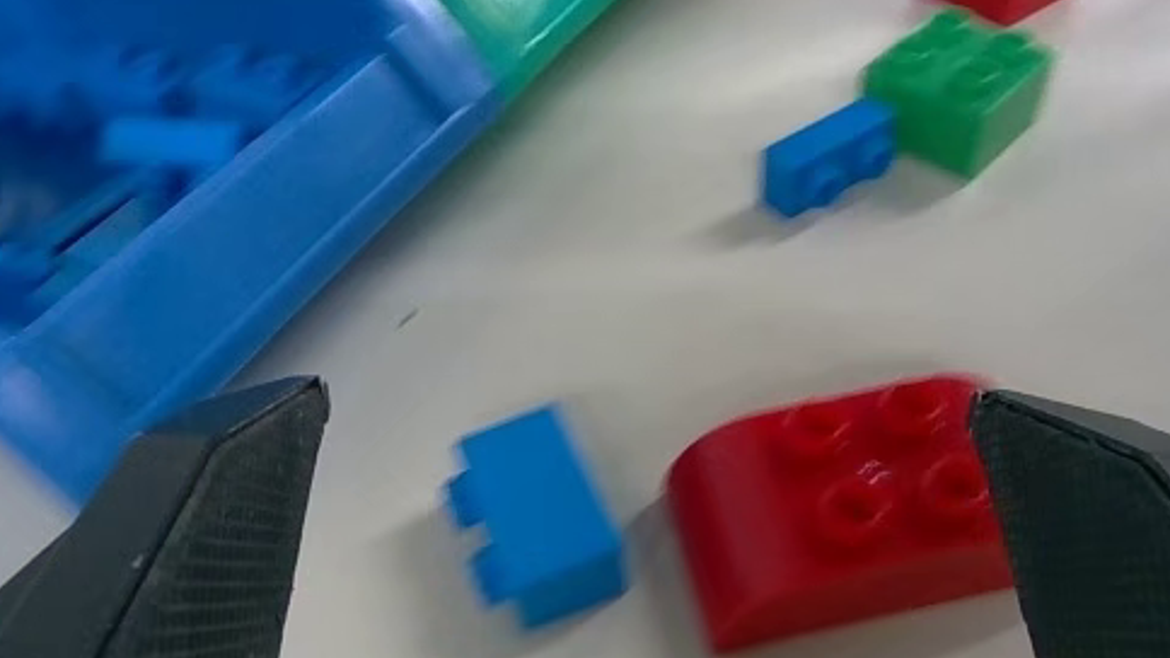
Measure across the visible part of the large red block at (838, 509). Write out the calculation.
Physical span ~ 3.5 cm
Opposite edges: (812, 399), (864, 620)
Span in pixels = sqrt((864 - 812)**2 + (620 - 399)**2) = 227 px
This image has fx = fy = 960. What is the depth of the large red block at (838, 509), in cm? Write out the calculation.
Depth = focal length * physical span / span in pixels = 960 * 3.5 / 227 = 14.8 cm
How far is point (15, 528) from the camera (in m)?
0.181
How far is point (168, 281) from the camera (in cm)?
16.3
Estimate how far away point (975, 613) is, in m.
0.144
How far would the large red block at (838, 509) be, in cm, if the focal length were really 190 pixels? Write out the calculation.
Depth = focal length * physical span / span in pixels = 190 * 3.5 / 227 = 2.9 cm
